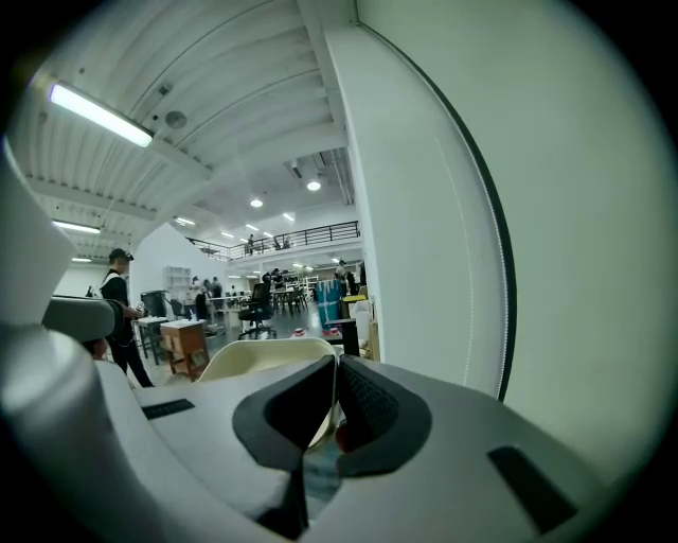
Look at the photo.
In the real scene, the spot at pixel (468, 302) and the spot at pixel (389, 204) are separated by 0.207 m, point to point.
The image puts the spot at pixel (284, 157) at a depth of 1.618 m.
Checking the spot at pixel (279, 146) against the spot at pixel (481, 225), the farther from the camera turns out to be the spot at pixel (279, 146).
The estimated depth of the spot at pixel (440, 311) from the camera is 0.221 m.
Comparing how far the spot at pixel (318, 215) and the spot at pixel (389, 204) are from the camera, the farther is the spot at pixel (318, 215).
